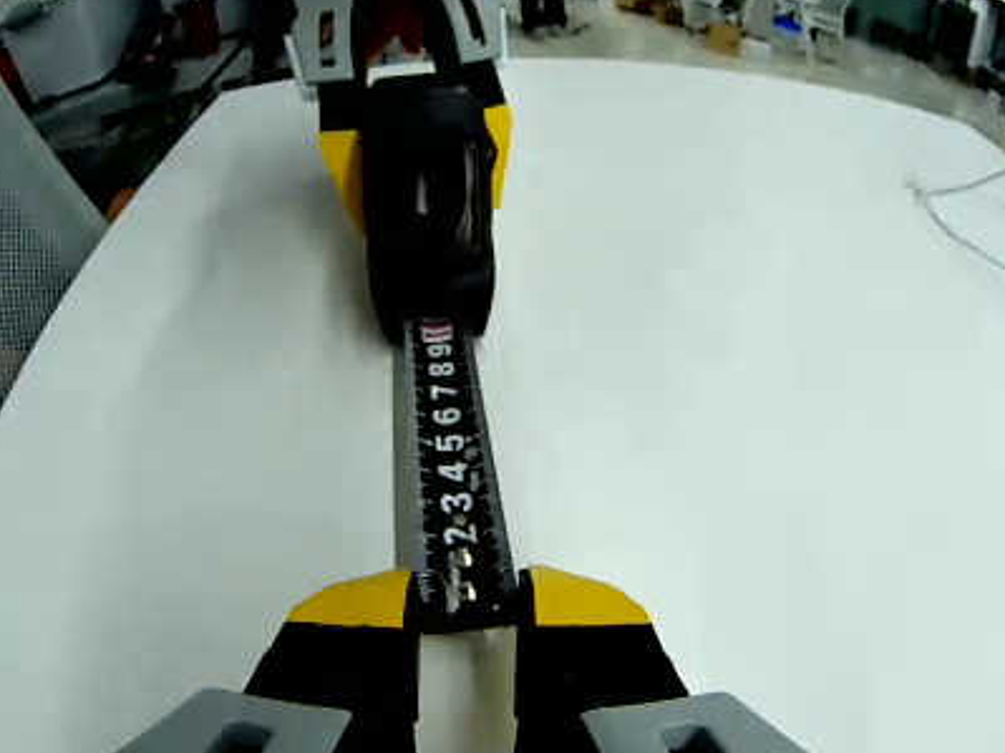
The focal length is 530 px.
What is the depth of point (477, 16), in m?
0.22
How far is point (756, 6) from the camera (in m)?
2.88
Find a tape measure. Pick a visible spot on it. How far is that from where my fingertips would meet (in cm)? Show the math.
Where the fingertips would meet: at (487, 548), depth: about 12.5 cm
Tape measure: at (459, 552), depth: about 12.0 cm
Forward = object depth - fingertip depth = 12.0 - 12.5 = -0.5 cm
Right of the fingertips: about -0.7 cm
Down from the fingertips: about -0.1 cm
Total distance = sqrt(forward^2 + right^2 + down^2) = sqrt((-0.5)^2 + (-0.7)^2 + (-0.1)^2) = 0.9 cm
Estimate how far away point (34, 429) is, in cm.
16.6
